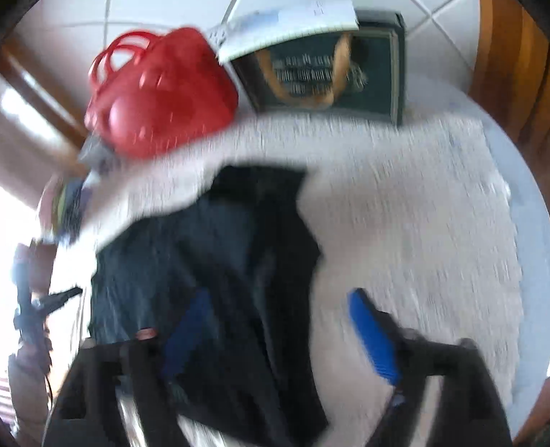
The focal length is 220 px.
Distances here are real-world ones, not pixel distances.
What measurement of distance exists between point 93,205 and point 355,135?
20.93 inches

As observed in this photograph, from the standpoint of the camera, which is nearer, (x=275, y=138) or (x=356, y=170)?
(x=356, y=170)

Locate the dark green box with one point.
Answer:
(334,66)

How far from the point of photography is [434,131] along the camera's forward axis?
20.5cm

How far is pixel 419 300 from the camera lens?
16.4cm

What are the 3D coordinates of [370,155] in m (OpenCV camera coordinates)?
(0.106, -0.076, 0.222)

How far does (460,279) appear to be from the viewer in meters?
0.154

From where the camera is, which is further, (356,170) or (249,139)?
(249,139)

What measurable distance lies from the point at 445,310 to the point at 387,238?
9.5cm

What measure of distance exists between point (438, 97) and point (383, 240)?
243 millimetres

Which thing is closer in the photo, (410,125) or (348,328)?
(348,328)

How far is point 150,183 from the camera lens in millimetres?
319

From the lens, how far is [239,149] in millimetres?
279

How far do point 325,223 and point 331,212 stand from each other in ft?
0.044

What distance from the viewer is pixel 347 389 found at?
156mm

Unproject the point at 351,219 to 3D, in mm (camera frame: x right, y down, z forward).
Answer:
(75, -5, 208)

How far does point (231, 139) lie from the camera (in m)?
0.291

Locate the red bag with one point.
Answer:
(161,95)

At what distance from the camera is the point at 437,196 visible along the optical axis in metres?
0.186
